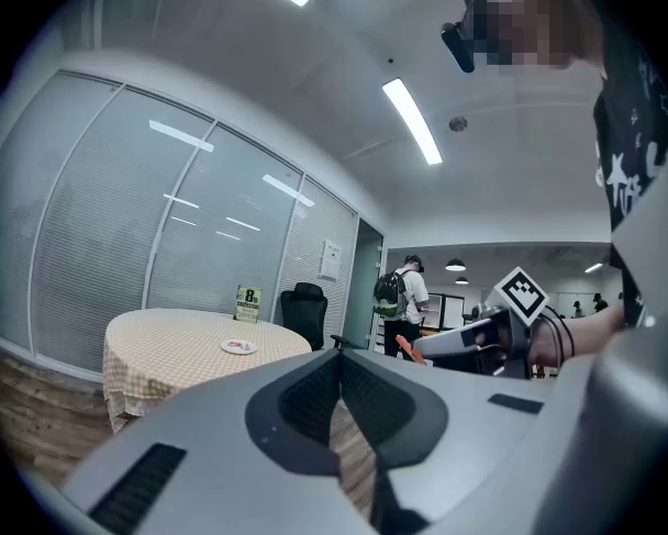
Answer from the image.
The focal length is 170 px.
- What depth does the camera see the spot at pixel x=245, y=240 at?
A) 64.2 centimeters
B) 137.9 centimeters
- B)
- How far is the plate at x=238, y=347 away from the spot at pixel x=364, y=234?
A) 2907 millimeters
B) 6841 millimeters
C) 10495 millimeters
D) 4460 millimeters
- A)
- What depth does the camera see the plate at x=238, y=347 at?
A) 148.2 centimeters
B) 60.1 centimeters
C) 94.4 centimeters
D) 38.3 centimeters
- B)
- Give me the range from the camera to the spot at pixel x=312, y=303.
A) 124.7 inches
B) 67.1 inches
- B)
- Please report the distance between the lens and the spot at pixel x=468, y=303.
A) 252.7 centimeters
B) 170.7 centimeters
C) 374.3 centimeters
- C)
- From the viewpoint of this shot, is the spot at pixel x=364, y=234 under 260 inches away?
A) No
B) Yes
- B)
